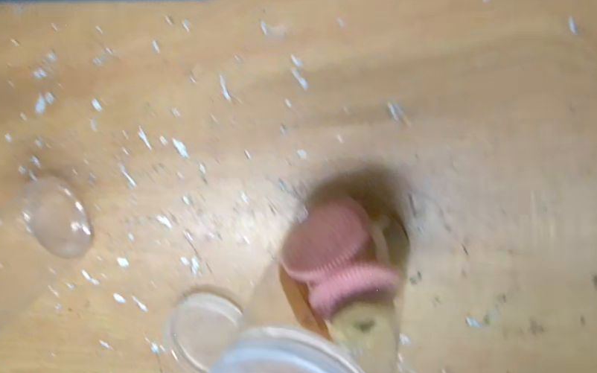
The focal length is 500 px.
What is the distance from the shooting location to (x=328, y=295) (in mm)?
231

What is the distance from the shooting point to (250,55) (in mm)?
259

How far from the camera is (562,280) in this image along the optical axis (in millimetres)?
266

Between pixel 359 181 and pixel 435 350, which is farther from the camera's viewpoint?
pixel 435 350

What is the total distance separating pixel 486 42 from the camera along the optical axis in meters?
0.236

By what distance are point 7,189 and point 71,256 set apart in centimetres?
7.2

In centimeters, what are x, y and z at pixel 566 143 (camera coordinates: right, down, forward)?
(11.1, -1.9, 24.4)

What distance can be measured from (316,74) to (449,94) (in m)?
0.061

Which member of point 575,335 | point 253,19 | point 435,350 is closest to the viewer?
point 253,19

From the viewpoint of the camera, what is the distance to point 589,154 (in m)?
0.244

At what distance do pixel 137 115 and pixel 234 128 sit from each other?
2.47 inches

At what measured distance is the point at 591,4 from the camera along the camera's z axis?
223 millimetres

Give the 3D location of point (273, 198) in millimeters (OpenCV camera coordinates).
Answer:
(-16, 6, 286)

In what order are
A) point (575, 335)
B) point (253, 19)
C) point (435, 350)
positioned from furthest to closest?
point (435, 350), point (575, 335), point (253, 19)

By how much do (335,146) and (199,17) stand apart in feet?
0.313

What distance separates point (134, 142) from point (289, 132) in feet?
0.323

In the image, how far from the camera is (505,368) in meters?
0.289

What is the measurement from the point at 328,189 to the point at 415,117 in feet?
0.183

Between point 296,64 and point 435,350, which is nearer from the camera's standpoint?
point 296,64

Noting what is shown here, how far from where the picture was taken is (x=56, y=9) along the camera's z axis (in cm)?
27.5

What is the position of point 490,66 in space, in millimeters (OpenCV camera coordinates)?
(80, -50, 239)

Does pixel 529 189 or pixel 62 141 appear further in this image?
pixel 62 141

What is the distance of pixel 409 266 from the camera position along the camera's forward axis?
0.281 m
